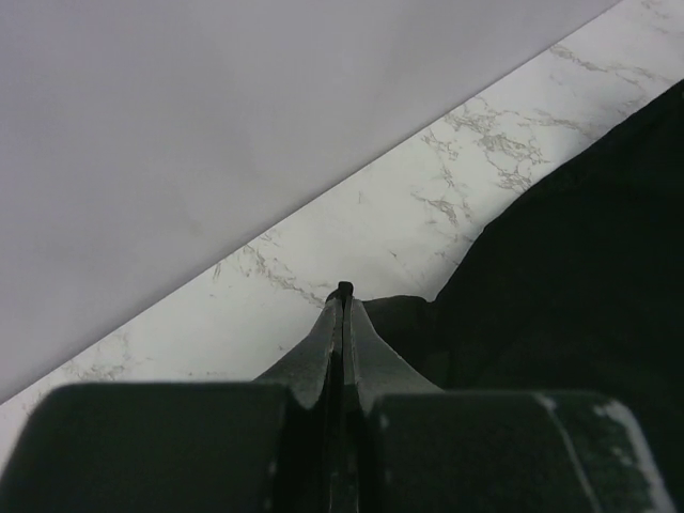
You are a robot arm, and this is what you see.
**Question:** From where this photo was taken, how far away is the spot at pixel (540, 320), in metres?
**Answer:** 0.348

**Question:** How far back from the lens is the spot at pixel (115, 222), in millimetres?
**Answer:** 271

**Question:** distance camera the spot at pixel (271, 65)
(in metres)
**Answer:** 0.254

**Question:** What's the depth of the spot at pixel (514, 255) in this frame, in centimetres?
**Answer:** 36.7

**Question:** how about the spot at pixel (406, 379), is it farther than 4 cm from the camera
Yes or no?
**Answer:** Yes.

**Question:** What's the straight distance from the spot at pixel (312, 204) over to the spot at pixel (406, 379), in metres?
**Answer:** 0.335

